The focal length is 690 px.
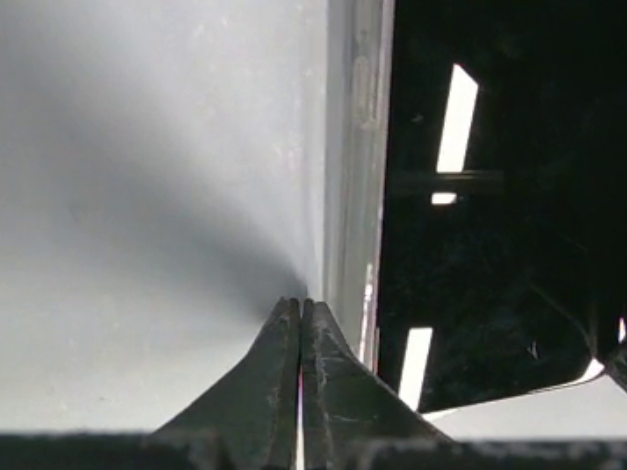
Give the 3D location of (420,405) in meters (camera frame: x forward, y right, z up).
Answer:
(0.172, 0.027, -0.043)

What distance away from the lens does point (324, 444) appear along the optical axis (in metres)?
0.07

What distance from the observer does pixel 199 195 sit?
0.13m

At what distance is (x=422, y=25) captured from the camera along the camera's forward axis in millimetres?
123

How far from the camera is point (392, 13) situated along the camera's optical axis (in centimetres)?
12.0

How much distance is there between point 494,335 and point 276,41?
91 millimetres

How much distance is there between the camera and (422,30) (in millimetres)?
123

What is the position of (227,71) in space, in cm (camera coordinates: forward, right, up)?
(11.8, -1.5, 2.9)

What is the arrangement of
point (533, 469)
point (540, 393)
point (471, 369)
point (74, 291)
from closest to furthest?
point (533, 469) < point (74, 291) < point (471, 369) < point (540, 393)

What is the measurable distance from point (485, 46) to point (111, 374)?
0.325 feet

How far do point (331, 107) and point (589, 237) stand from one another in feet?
0.25

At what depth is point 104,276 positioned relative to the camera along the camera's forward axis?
0.422 feet

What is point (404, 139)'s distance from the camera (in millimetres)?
132

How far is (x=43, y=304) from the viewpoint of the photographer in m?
0.13

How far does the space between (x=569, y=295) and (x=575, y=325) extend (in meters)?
0.01

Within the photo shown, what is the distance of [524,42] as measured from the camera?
132 mm

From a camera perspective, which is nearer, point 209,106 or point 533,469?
point 533,469

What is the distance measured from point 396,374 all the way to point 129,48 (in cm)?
9.6

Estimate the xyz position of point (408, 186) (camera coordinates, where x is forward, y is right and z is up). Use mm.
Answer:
(138, 19, 10)

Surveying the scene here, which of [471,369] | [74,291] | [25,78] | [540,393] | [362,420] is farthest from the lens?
[540,393]

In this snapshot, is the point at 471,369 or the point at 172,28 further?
the point at 471,369

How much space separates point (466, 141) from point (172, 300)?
0.07 meters

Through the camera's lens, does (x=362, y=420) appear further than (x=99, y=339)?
No
